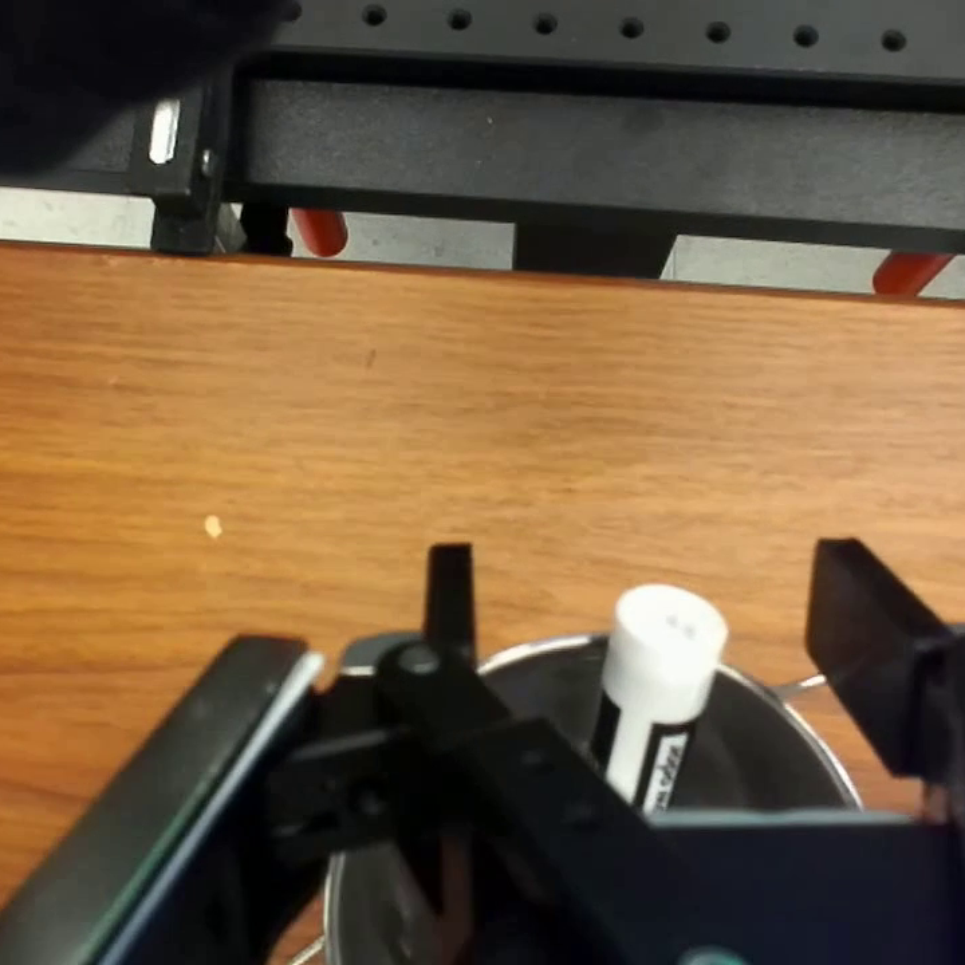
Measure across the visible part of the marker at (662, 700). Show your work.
Physical span ≈ 1.7 cm
Opposite edges: (602, 680), (700, 713)
Apparent span = √((700 − 602)² + (713 − 680)²) = 103 px
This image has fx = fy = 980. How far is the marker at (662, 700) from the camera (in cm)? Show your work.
Distance from the camera = focal length × physical span ÷ apparent span = 980 × 1.7 ÷ 103 = 16.2 cm
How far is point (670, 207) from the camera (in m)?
0.293
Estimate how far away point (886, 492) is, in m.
0.254
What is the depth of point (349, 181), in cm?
29.6
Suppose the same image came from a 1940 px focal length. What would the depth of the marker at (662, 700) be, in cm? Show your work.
Distance from the camera = focal length × physical span ÷ apparent span = 1940 × 1.7 ÷ 103 = 32.0 cm
